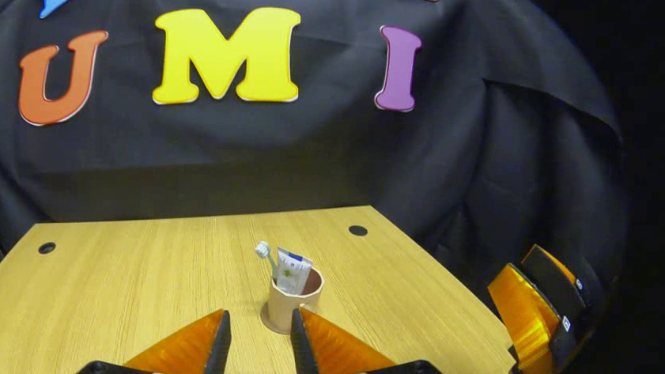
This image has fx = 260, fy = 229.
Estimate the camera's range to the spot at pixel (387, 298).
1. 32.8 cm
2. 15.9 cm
1
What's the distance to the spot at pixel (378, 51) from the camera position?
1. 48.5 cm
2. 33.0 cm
1
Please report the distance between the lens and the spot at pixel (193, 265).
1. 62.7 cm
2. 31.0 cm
2
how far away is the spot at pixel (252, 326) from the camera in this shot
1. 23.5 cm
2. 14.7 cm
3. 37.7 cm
1
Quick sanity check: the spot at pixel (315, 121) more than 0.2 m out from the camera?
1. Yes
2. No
1
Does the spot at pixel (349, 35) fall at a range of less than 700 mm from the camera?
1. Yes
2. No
1
